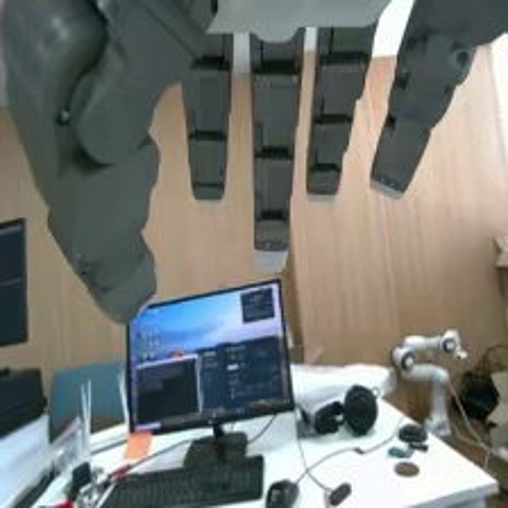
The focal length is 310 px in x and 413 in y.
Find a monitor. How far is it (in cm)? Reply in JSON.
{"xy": [223, 357], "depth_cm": 102.5}
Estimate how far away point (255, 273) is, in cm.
282.4
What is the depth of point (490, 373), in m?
2.818
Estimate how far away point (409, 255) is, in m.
2.890
